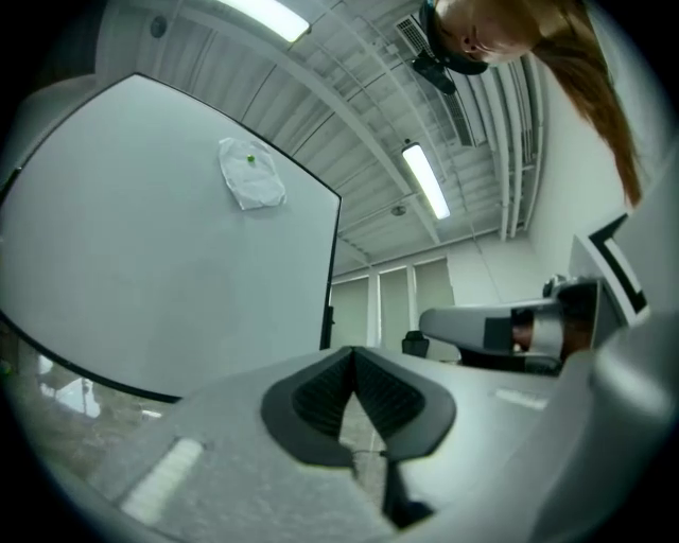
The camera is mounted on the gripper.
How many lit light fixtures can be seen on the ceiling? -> Two
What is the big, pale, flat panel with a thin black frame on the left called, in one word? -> Whiteboard
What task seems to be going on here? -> A gripper seems to be being used near a whiteboard that has a white sheet or cloth pinned to it.
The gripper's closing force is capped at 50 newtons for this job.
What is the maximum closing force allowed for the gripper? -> 50 newtons
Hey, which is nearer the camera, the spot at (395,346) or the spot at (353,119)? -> the spot at (353,119)
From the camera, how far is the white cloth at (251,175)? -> 0.40 m
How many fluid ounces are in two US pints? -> 32 fluid ounces
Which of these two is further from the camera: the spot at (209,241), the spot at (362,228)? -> the spot at (362,228)
